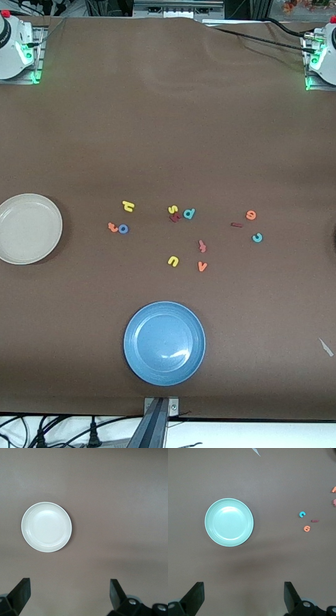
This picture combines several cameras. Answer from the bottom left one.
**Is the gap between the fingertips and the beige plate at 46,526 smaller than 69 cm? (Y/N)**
Y

